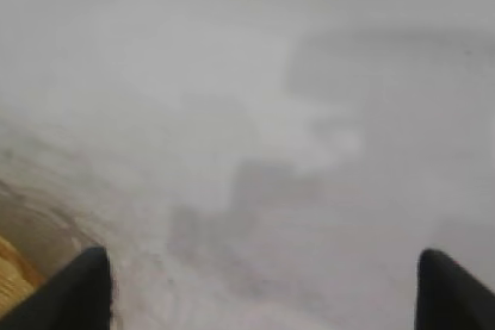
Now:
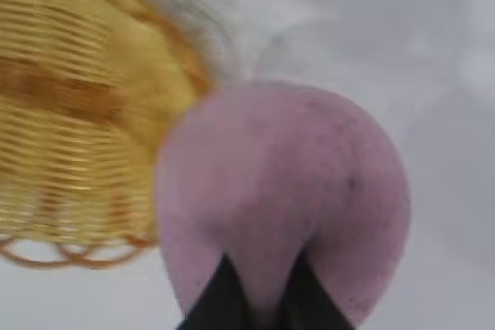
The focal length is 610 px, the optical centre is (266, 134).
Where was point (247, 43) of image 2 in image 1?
[122, 264]
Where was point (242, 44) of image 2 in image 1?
[118, 266]
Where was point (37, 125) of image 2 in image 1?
out of view
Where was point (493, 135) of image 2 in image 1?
out of view
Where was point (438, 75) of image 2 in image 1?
[295, 290]
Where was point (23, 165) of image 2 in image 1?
out of view
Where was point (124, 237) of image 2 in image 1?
out of view
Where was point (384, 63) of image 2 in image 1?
[246, 280]
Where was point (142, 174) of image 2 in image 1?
out of view
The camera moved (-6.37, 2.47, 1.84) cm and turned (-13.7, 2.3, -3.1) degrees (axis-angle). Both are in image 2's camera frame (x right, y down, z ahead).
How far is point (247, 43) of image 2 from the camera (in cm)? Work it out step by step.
In image 1: (122, 264)
Lens distortion: small
Corrected for the turn = (122, 264) rotated by (13.7, -2.3, 3.1) degrees = (96, 108)
Parallax in x = 96 - 247 = -151 px
Pixels from centre = 96 - 266 = -170 px
Depth = (focal length × move right - pixels from centre × move ahead) / parallax = (610 × (-6.37) - (-170) × 1.84) / (-151) = (-3885.7 - (-312.8)) / (-151) = -3572.9 / (-151) = 23.7 cm
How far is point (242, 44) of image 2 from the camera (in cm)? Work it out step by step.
In image 1: (118, 266)
Lens distortion: small
Corrected for the turn = (118, 266) rotated by (13.7, -2.3, 3.1) degrees = (92, 110)
Parallax in x = 92 - 242 = -150 px
Pixels from centre = 92 - 266 = -174 px
Depth = (focal length × move right - pixels from centre × move ahead) / parallax = (610 × (-6.37) - (-174) × 1.84) / (-150) = (-3885.7 - (-320.16)) / (-150) = -3565.54 / (-150) = 23.8 cm
